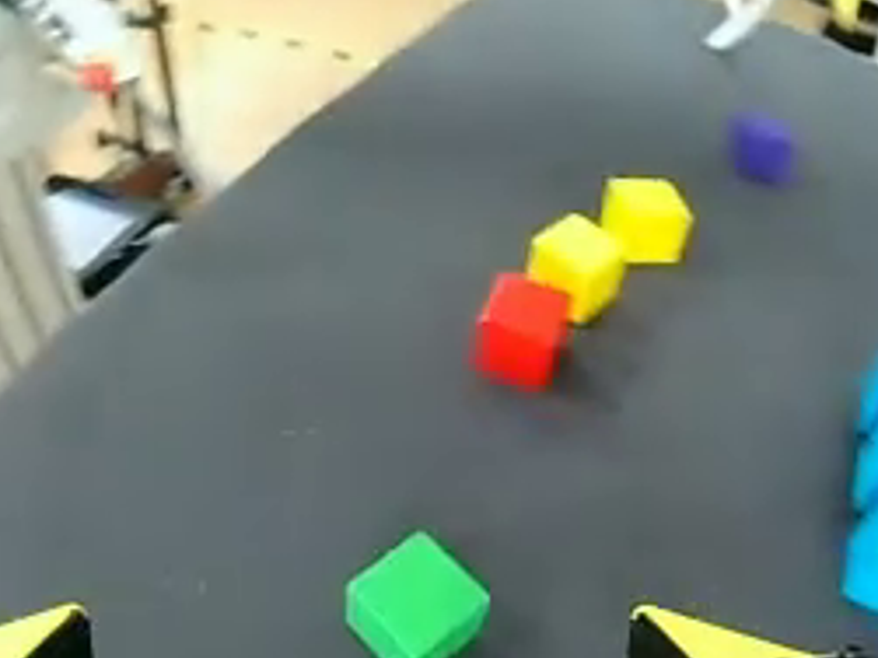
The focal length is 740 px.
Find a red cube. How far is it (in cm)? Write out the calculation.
Position in the image: (522, 316)
Edge pixels: (505, 378), (536, 285)
Apparent span = √((536 - 505)² + (378 - 285)²) = 98 px
True span ≈ 3.8 cm
Depth = focal length × true span / apparent span = 740 × 3.8 / 98 = 28.7 cm
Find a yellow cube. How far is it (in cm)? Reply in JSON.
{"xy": [578, 260], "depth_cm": 30.1}
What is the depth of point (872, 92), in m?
0.52
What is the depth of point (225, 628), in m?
0.22
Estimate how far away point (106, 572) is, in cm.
23.4
